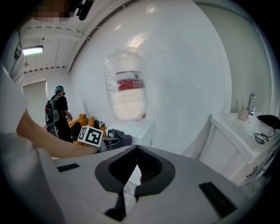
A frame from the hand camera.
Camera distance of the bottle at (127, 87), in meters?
0.312 meters
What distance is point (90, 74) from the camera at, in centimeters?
101.4 centimeters
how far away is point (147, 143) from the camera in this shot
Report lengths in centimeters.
36.3 centimeters
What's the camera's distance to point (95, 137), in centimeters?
21.8 centimeters
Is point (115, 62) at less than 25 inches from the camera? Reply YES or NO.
YES
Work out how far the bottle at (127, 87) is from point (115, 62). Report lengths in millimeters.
159 millimeters
